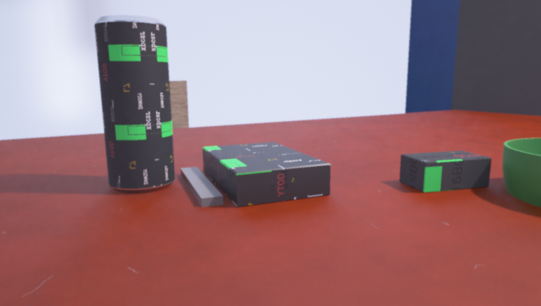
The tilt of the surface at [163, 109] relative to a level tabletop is 90 degrees.
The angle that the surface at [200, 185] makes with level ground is 0 degrees.
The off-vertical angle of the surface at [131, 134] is 0 degrees.
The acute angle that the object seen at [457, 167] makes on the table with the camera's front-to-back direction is 76 degrees.
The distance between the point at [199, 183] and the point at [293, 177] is 8 cm.
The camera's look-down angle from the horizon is 11 degrees.
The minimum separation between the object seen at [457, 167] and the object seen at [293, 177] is 7 cm.
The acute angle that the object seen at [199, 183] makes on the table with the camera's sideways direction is 69 degrees.
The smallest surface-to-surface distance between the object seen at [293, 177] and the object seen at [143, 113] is 3 cm.
